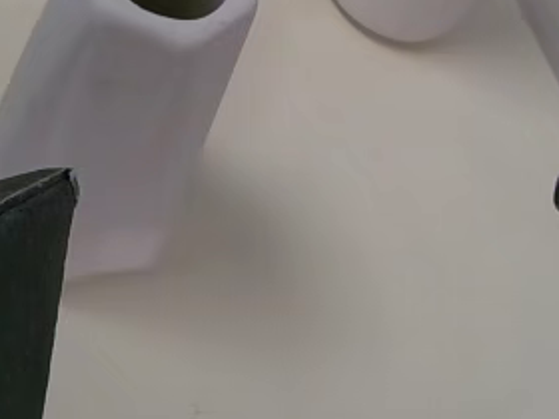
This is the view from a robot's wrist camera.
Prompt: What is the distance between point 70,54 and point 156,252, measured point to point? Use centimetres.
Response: 11.0 cm

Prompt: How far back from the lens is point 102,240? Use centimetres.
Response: 25.6 cm

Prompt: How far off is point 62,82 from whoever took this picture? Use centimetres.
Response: 19.4 cm

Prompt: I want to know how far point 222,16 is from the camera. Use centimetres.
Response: 17.8 cm

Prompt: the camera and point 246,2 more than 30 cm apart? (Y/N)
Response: N

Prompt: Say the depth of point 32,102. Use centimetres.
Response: 21.0 cm

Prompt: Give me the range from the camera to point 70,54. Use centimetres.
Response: 18.5 cm

